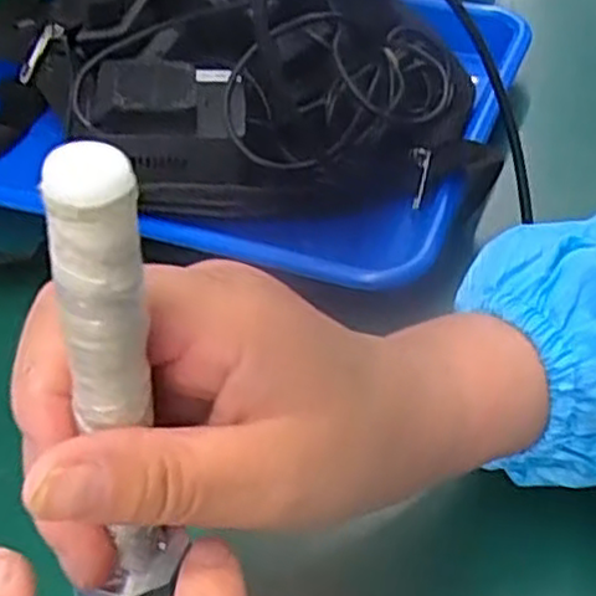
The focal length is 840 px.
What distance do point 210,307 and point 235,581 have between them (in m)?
0.07

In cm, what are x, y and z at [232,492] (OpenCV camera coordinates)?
(-1.5, 4.5, 19.5)

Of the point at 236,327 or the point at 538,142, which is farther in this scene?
the point at 538,142

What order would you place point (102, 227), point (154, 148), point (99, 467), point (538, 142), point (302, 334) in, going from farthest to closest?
point (538, 142)
point (154, 148)
point (302, 334)
point (99, 467)
point (102, 227)

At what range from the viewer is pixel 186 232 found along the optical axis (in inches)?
16.13

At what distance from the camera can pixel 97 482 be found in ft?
0.60

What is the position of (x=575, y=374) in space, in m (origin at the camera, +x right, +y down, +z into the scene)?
(0.088, 0.024, 0.259)

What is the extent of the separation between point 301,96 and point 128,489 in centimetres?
29.9

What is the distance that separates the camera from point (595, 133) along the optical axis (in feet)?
1.63

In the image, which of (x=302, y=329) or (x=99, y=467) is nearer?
(x=99, y=467)

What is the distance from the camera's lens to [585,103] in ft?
1.67

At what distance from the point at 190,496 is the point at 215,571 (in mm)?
22

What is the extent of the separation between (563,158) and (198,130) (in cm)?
22.1

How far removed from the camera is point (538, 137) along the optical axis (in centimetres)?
49.8

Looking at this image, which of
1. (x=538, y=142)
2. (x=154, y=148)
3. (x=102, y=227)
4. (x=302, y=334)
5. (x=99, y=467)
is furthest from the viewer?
(x=538, y=142)

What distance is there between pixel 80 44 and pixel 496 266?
29.9 centimetres

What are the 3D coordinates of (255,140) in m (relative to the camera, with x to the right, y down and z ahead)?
(-0.023, -0.085, 0.457)

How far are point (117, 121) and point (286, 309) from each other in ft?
0.81

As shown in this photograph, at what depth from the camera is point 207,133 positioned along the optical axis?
1.407ft

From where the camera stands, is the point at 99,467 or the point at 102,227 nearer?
the point at 102,227

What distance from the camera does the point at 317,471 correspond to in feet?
0.68

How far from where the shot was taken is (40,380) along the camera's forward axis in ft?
0.63

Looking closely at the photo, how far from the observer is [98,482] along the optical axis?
0.18 m
